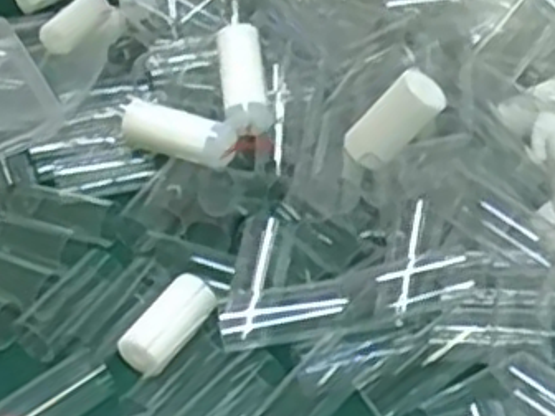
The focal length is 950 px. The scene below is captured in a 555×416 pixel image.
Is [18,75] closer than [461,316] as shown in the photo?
No

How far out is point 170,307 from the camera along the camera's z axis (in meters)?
0.385

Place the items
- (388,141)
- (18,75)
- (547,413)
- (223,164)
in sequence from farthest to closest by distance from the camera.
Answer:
(18,75), (223,164), (388,141), (547,413)

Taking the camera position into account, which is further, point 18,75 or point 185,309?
point 18,75

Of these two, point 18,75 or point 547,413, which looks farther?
point 18,75

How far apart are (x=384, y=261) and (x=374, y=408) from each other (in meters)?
0.060

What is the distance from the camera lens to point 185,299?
1.269 feet

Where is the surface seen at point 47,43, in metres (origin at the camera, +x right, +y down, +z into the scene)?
(-0.126, -0.090, 0.518)

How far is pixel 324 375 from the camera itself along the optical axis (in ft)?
1.161

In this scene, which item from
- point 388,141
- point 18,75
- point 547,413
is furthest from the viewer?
point 18,75

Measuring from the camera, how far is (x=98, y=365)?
1.219ft

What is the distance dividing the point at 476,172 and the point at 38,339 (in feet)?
0.620

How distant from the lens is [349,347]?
1.185ft

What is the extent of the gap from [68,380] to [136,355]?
0.092 feet

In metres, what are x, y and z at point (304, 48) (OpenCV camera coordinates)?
(0.013, -0.077, 0.459)

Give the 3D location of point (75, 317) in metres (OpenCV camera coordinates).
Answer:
(-0.084, 0.046, 0.396)

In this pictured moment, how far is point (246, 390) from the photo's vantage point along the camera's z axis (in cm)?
35.3

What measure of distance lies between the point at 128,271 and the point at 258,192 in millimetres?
71

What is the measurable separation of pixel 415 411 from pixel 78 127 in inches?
9.00

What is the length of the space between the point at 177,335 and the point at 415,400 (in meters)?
0.096

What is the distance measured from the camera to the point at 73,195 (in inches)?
17.94

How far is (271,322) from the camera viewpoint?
0.371 metres

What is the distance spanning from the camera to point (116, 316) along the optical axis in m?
0.394
